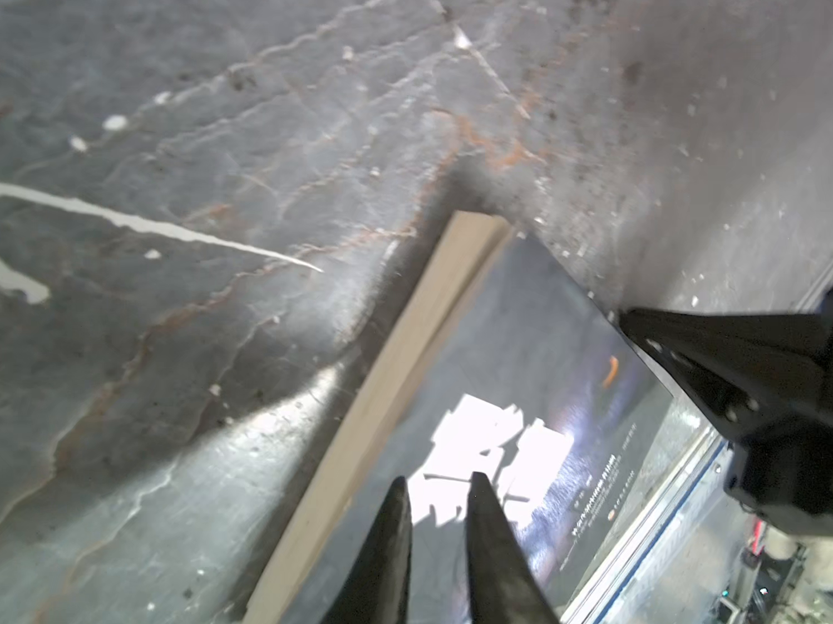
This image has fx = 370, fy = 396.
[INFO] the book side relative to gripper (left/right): right
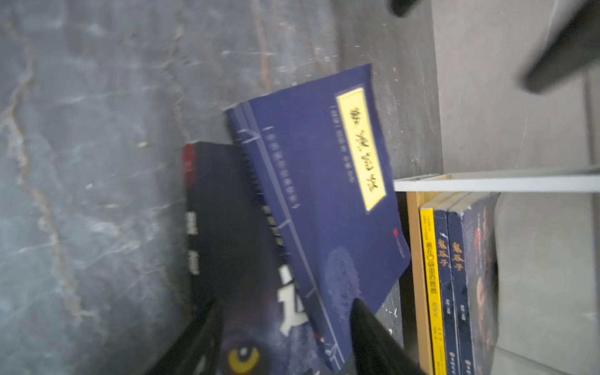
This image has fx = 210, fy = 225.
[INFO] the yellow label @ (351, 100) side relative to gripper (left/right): right
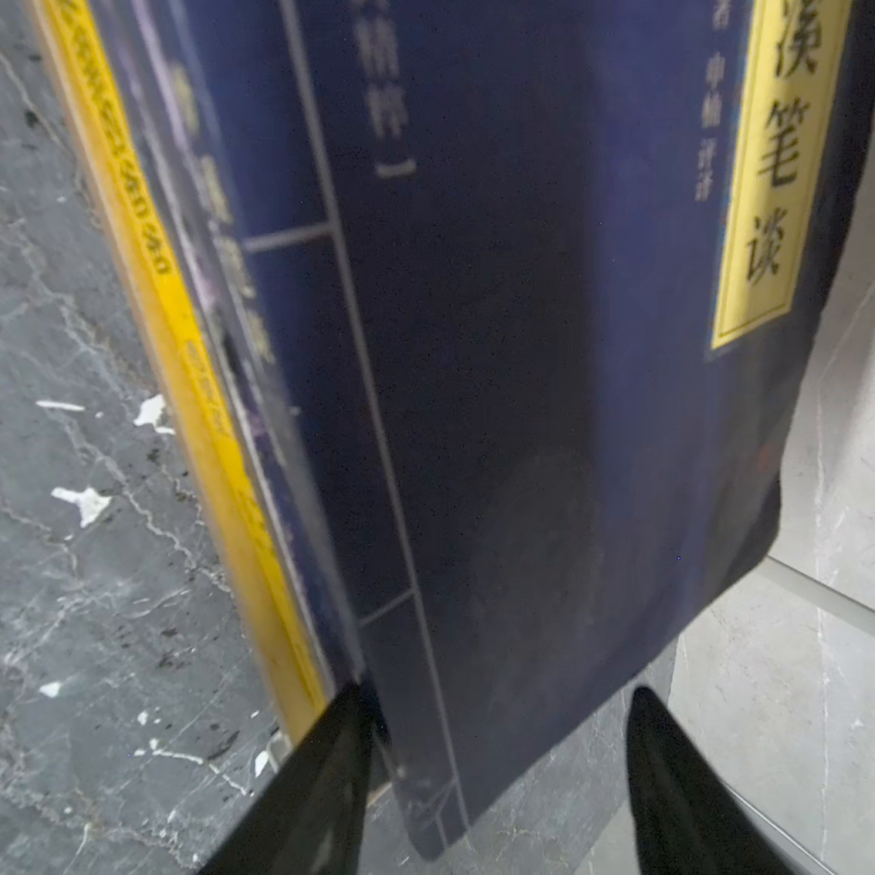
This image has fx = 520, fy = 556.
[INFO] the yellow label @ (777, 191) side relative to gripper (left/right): right
